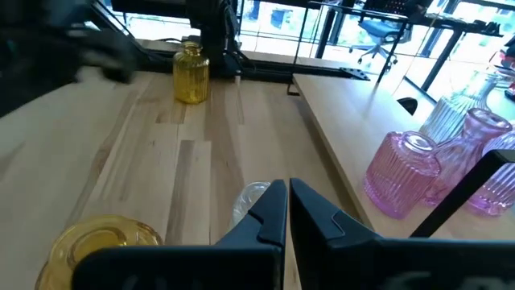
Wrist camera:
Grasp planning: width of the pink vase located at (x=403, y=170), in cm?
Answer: 6.3 centimeters
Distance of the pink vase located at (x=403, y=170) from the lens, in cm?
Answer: 25.1 centimeters
